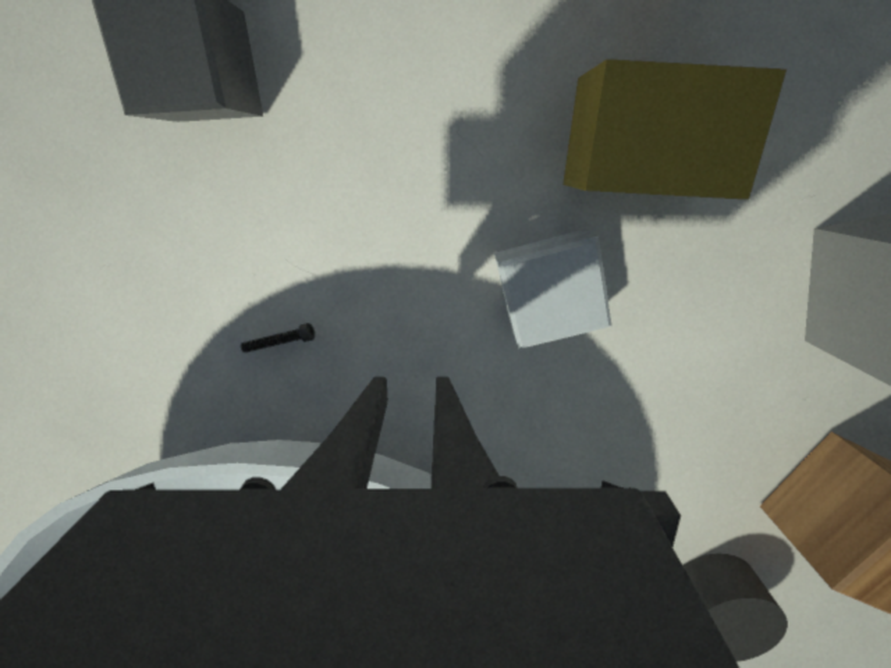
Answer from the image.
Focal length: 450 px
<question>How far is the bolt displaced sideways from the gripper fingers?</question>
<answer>1.8 inches left.</answer>
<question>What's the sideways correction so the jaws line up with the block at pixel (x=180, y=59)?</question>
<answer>2.1 inches left.</answer>
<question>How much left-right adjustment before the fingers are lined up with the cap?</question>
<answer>4.7 inches right.</answer>
